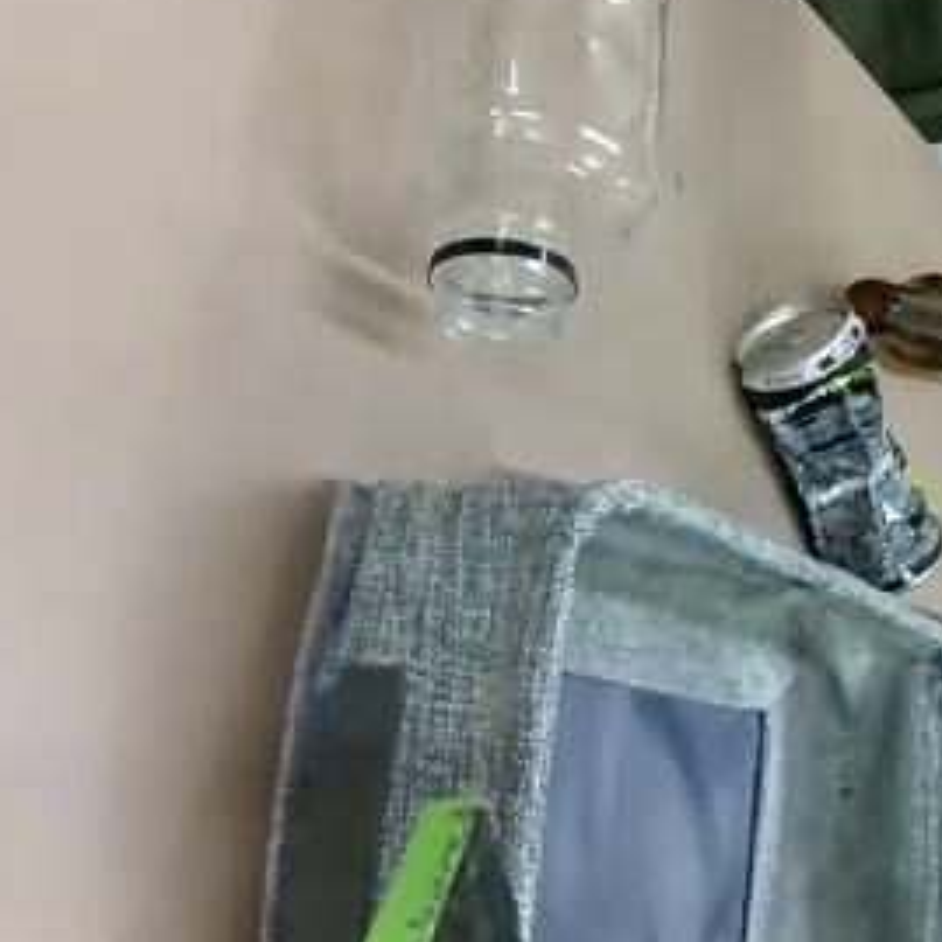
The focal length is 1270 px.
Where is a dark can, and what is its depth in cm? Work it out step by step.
Position in the image: (807, 355)
Edges: (782, 471), (886, 430)
Size in pixels = sqrt((886 - 782)^2 + (471 - 430)^2) = 112 px
Actual size ≈ 4.8 cm
Depth = focal length * actual size / size in pixels = 1270 * 4.8 / 112 = 54.4 cm
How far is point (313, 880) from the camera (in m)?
0.287
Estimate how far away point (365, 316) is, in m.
0.355
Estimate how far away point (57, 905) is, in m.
0.250
